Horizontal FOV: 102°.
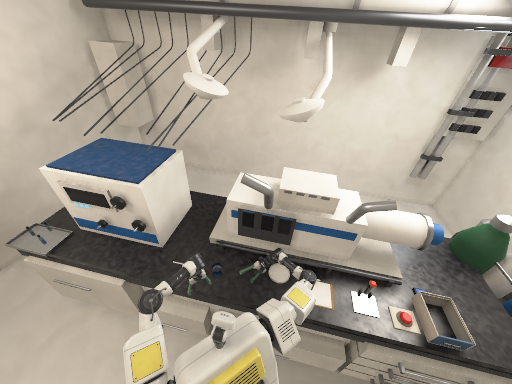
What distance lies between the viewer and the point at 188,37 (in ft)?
10.213

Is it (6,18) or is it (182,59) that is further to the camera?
(182,59)

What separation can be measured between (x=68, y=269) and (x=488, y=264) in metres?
3.662

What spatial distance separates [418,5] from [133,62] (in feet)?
12.361

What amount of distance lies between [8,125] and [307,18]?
3560 mm

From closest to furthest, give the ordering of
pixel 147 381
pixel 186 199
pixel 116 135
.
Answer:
pixel 147 381, pixel 186 199, pixel 116 135

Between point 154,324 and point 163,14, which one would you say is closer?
point 154,324

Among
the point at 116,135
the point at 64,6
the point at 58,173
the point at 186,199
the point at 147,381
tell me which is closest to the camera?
the point at 147,381

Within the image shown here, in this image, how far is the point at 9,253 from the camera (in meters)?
2.543

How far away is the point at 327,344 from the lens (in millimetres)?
1720

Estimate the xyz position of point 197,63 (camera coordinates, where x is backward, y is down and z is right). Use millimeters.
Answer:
(-1933, -1202, -547)

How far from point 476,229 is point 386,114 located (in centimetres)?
200.6

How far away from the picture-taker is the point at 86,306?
7.317ft

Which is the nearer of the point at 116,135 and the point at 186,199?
the point at 186,199

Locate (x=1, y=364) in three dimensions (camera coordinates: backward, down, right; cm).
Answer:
(-182.5, 152.4, -224.8)

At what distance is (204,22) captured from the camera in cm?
261.4

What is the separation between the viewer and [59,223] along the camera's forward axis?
2.025 m

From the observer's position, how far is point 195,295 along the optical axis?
161.7 centimetres

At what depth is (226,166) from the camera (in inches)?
172.13

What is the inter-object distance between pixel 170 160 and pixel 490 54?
12.493 ft

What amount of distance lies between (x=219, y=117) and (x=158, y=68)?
4.088 ft

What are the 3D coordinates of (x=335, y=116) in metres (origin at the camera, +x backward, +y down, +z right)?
(-3.337, -1.219, 1.284)

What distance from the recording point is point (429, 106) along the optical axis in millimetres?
2990
